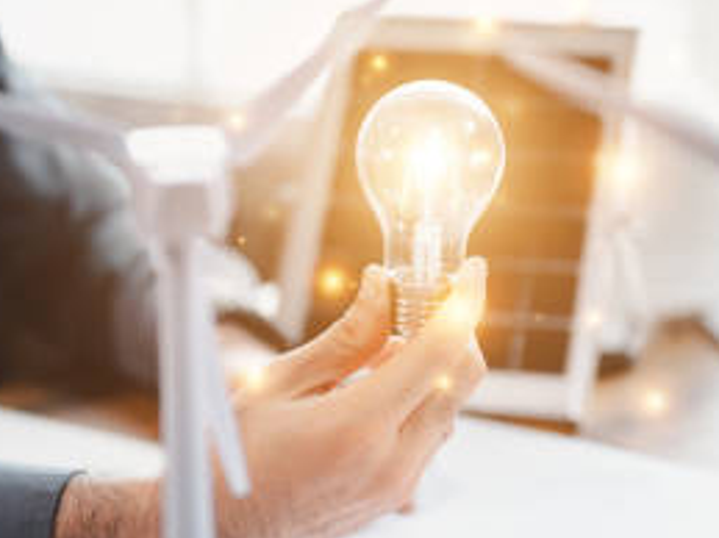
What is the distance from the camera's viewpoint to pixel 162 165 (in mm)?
597

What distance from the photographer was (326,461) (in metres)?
0.78

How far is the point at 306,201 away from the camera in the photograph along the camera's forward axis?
1278 mm

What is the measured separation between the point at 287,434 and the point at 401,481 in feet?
0.24

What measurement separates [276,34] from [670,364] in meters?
1.50

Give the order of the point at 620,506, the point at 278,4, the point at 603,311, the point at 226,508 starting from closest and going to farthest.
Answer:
1. the point at 226,508
2. the point at 620,506
3. the point at 603,311
4. the point at 278,4

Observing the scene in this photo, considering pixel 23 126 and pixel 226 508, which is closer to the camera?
pixel 23 126

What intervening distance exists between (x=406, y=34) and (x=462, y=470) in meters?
0.35

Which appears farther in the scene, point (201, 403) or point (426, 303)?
point (426, 303)

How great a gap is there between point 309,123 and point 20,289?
34cm

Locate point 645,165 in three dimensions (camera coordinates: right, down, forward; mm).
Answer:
(254, -93, 1368)

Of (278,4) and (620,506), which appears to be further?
(278,4)

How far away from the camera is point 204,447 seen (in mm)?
611

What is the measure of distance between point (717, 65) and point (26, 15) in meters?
2.56

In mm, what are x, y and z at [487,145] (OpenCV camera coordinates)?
(71, -68, 855)

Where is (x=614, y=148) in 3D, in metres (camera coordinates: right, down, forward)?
(0.20, -0.10, 1.23)

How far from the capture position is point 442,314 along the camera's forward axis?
77cm

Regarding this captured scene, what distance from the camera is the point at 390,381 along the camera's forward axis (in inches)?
30.5

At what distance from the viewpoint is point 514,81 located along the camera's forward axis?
1.23m

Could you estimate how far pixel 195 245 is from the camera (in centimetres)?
60

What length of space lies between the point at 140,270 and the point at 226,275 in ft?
2.53

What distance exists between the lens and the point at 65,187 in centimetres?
150

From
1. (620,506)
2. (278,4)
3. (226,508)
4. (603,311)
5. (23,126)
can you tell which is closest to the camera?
(23,126)
